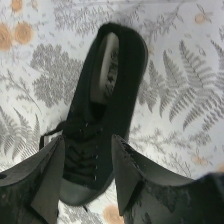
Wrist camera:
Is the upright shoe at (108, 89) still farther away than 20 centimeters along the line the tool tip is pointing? No.
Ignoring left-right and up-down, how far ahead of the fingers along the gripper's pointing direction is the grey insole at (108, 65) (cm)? 12.5 centimeters.
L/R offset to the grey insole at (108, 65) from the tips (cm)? 2.5 centimeters to the right.
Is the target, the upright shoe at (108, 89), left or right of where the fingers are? Right.
